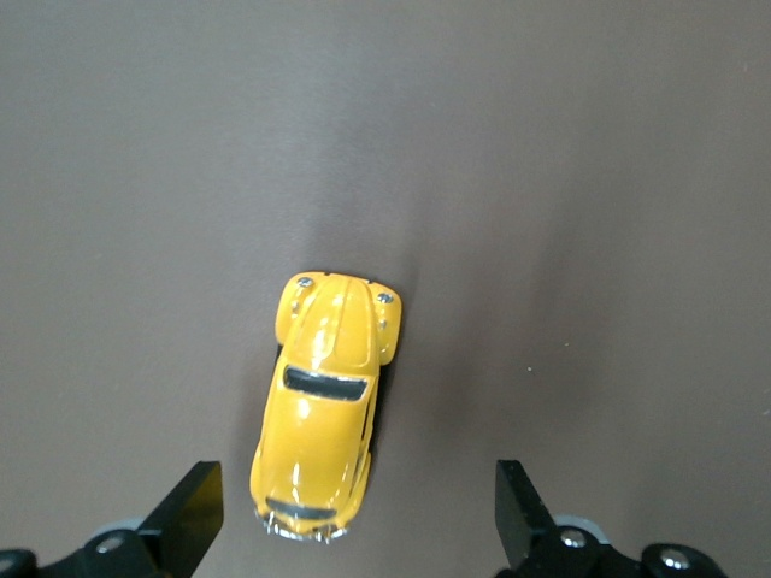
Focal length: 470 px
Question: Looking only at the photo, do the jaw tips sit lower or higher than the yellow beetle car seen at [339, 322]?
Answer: In the photo, the jaw tips appear lower than the yellow beetle car seen at [339, 322].

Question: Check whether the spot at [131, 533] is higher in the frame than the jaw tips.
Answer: No.

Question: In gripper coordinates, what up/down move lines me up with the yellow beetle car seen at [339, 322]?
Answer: Go 51 millimeters up.

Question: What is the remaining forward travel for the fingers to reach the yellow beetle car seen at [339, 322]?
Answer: Estimated 13 millimeters.

